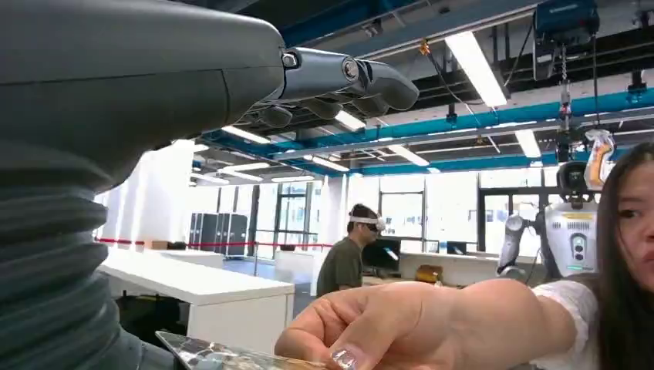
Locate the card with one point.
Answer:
(224, 356)

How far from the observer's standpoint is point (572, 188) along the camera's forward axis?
65.27 inches

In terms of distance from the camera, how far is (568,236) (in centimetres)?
156.2

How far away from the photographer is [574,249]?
1.552 meters
